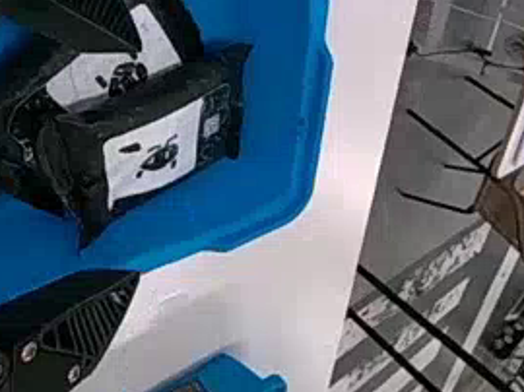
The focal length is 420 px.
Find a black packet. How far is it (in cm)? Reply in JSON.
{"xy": [121, 148], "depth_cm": 21.5}
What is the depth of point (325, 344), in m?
0.633
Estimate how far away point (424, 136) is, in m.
2.184
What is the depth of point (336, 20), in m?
0.348
